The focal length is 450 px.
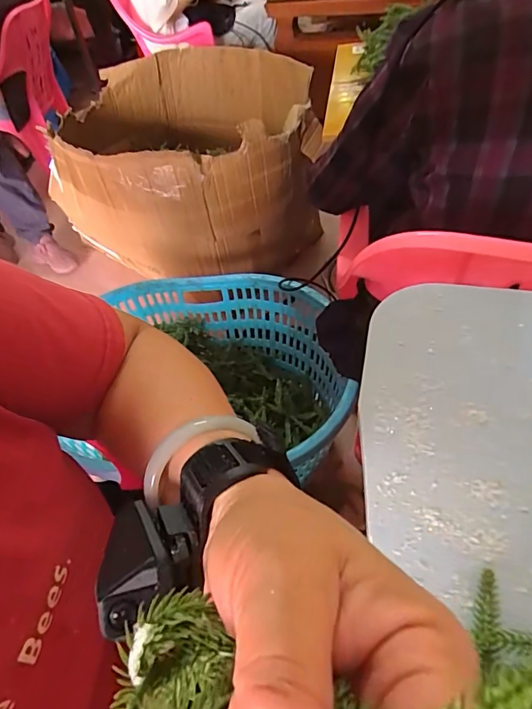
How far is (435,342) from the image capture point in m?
0.337

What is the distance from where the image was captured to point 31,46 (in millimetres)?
1512

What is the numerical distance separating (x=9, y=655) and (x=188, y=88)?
1.646 metres

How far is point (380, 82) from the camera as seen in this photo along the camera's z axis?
1.959 ft

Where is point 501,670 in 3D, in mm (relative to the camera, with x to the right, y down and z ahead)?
(100, 136, 216)

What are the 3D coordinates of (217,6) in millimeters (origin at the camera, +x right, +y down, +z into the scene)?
(-195, -1353, 1680)

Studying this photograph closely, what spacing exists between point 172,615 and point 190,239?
3.550 ft

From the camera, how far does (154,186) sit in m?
1.034

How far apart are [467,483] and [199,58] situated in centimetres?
157.7

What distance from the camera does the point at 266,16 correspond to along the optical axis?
1584 millimetres

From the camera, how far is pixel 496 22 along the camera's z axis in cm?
46.4

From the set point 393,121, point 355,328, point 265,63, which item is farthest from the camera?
point 265,63

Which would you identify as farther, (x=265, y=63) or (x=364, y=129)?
(x=265, y=63)

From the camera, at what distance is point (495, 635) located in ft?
0.732

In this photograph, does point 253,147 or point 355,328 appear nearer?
point 355,328

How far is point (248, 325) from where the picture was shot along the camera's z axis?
107.0cm

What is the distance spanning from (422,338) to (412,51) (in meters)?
0.407

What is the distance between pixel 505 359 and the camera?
1.064 feet

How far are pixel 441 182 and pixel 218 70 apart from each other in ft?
3.823

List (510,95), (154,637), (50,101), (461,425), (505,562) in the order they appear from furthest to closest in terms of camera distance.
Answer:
1. (50,101)
2. (510,95)
3. (461,425)
4. (505,562)
5. (154,637)

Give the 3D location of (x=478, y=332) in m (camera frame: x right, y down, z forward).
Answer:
(0.147, -0.017, 0.338)

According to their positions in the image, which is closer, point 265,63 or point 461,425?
point 461,425

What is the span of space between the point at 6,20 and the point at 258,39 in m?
0.891
